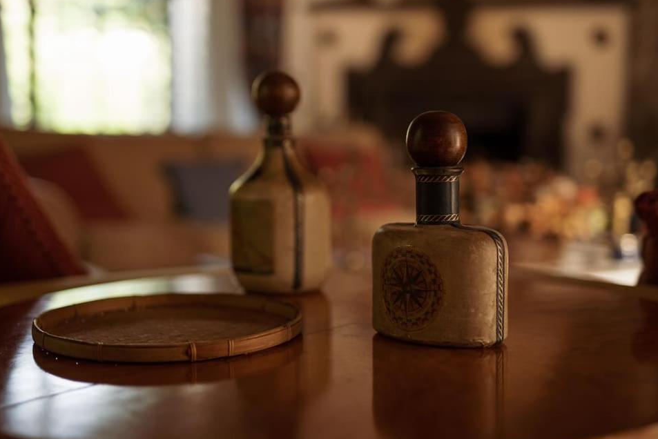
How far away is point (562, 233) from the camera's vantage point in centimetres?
368

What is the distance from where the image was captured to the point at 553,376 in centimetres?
62

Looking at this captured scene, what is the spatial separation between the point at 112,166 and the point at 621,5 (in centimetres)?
443

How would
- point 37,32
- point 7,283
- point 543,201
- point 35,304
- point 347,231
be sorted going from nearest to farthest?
point 35,304 < point 7,283 < point 347,231 < point 543,201 < point 37,32

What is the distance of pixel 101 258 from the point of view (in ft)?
10.4

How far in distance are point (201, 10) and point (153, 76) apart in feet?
2.01

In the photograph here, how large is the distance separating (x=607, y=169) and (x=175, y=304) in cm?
461

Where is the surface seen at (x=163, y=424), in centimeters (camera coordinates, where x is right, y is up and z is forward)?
(-10, -13, 51)

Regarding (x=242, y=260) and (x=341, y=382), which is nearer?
(x=341, y=382)

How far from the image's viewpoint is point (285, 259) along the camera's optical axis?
1015 mm

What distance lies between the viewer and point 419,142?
72cm

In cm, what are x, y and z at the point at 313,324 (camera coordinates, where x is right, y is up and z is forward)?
(-2, -11, 84)

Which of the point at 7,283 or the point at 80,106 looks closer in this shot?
the point at 7,283

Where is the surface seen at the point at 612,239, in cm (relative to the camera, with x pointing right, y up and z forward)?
(100, -7, 283)

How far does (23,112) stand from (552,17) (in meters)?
4.08

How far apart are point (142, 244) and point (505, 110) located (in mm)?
4176

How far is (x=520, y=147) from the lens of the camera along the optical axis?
6720 millimetres

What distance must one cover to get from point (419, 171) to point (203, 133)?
366 cm

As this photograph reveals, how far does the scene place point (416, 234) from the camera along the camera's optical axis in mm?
732

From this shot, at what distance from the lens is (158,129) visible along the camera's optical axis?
587 centimetres

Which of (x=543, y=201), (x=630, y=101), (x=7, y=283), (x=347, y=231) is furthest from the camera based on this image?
(x=630, y=101)

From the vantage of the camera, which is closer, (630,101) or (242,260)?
(242,260)

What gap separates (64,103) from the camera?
554cm
